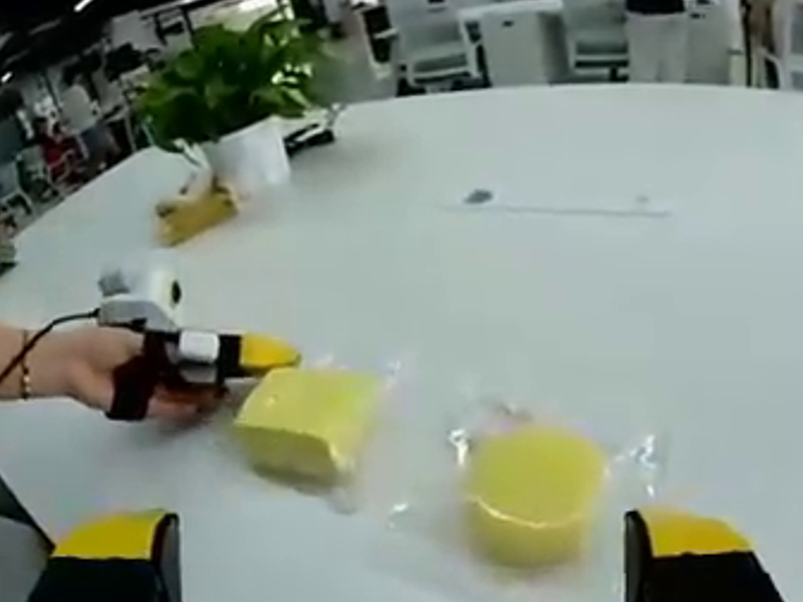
1. If a photographer sorted just the potted plant and the square yellow silicone block seen at [307, 424] into near and far layers, would the square yellow silicone block seen at [307, 424] go in the foreground or the background?
The foreground
2. If the screen darkens row by row starting at the bottom, which of the potted plant or the square yellow silicone block seen at [307, 424] goes dark first?
The square yellow silicone block
3. Sharing only one half of the picture, left or right, which half would mostly show the potted plant?
Left
4. Pulled directly away from the camera, would the potted plant lead the way ahead of the square yellow silicone block seen at [307, 424]?
Yes
5. Suppose the gripper picks items starting from the bottom of the frame and working up. Which of the square yellow silicone block seen at [307, 424] or the potted plant does it pick second?
The potted plant
